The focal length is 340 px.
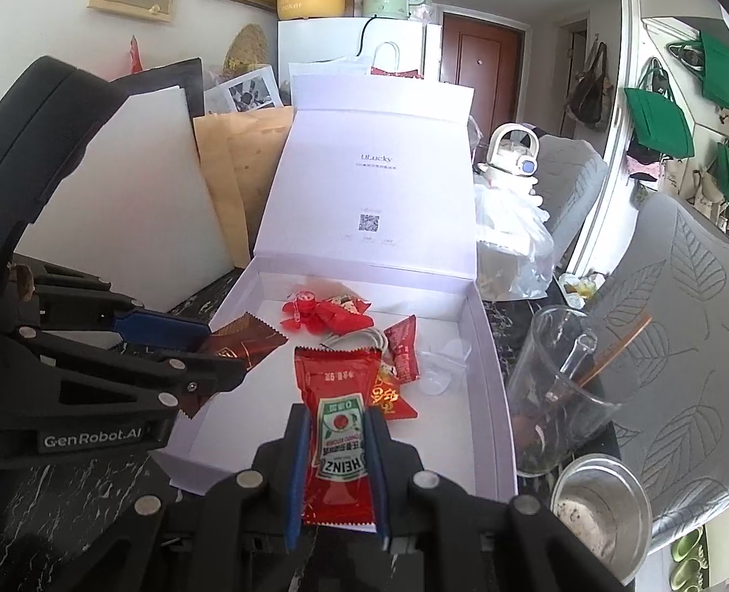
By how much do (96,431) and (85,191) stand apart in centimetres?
28.5

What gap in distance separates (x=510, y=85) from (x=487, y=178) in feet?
12.18

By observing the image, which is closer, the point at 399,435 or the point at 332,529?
the point at 332,529

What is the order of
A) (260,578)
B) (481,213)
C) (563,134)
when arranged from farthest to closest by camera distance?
1. (563,134)
2. (481,213)
3. (260,578)

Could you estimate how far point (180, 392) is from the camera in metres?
0.11

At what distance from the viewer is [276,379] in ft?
0.90

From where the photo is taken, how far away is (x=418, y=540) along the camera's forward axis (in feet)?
0.19

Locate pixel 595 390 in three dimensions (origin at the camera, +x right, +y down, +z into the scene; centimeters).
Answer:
(16.7, 6.2, 19.3)

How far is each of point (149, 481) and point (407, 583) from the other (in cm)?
19.5

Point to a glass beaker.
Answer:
[561,386]

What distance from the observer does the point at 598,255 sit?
69.73 inches

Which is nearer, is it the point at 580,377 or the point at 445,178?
the point at 580,377

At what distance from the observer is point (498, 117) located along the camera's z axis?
10.954 feet

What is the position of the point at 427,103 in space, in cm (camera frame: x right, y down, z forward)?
(8.4, -24.7, 37.4)

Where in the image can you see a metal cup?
[600,517]

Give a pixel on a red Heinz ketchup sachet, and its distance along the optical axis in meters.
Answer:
[339,440], 0.112 meters

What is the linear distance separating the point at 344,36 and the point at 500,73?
323.1 centimetres

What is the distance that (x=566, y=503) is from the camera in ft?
0.60

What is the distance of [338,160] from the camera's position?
0.36 meters

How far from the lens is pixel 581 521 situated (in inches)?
6.75

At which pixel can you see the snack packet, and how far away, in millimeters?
(244, 344), 169 millimeters
